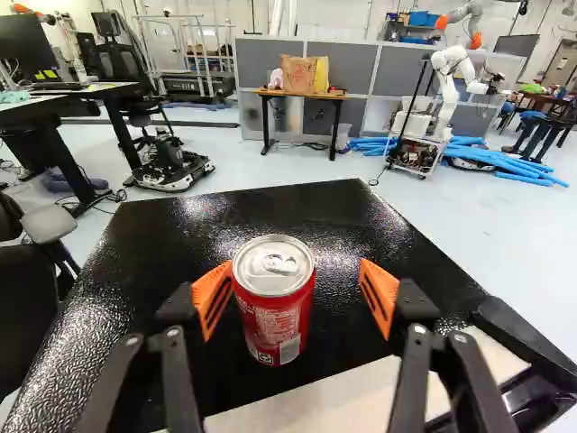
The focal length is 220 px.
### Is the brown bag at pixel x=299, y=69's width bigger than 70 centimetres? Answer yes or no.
no

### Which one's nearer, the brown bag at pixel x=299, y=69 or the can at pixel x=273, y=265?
can

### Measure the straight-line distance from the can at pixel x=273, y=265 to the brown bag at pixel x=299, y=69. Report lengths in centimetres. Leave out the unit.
253.7

